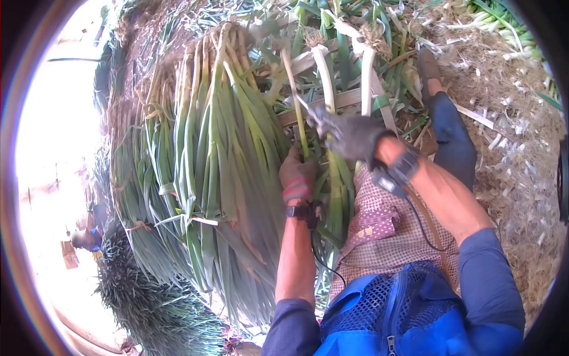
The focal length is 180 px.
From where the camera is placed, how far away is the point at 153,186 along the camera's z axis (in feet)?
1.62

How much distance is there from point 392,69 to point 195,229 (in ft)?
2.84

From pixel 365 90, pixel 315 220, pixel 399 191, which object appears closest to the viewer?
pixel 399 191

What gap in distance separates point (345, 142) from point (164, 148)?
0.51 metres

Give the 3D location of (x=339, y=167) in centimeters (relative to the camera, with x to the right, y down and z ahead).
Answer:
(10.5, -3.2, 43.8)

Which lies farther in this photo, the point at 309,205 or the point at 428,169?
the point at 309,205

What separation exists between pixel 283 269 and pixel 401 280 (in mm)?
214

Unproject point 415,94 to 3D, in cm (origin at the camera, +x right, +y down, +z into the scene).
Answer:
(46.8, -34.0, 54.3)

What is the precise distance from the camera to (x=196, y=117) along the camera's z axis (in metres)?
0.40

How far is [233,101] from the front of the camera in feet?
1.35

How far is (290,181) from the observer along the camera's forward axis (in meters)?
0.39

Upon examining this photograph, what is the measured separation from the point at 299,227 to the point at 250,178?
0.17 m

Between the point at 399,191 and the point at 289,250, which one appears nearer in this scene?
the point at 399,191

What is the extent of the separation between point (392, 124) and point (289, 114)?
27.5 cm

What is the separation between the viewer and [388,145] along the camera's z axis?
9.80 inches

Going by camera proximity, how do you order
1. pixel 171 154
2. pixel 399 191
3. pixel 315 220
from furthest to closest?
pixel 171 154, pixel 315 220, pixel 399 191

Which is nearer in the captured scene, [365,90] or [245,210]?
[365,90]

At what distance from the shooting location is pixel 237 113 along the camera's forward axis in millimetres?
413

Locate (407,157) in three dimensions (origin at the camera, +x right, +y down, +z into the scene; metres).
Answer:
(0.162, -0.034, 0.228)

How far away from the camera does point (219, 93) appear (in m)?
0.37

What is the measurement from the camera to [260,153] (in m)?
0.41

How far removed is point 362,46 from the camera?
265 millimetres

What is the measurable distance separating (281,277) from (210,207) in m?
0.20
